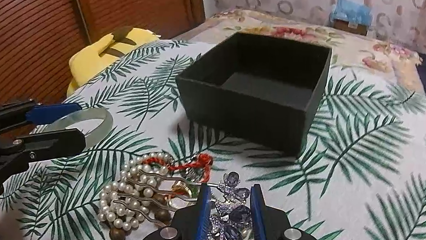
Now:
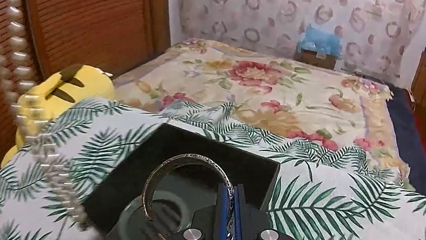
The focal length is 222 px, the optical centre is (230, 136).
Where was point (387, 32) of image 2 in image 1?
[414, 4]
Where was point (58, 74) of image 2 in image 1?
[110, 35]
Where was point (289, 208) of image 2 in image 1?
[342, 94]
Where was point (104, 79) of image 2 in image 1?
[155, 38]
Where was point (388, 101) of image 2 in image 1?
[418, 66]
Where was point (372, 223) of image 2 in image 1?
[409, 113]
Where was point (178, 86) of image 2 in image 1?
hidden
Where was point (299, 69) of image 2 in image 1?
[334, 34]
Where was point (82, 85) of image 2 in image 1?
[134, 44]
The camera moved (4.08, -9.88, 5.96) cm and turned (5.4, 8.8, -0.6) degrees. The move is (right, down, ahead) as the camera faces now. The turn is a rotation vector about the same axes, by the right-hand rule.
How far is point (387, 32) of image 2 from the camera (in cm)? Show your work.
Same point in image 1: (414, 4)
Lens distortion: too large to triangulate
Estimated depth ≈ 136.6 cm
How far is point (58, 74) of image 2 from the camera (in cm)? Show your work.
Same point in image 1: (110, 35)
Lens distortion: too large to triangulate
Estimated depth ≈ 52.1 cm
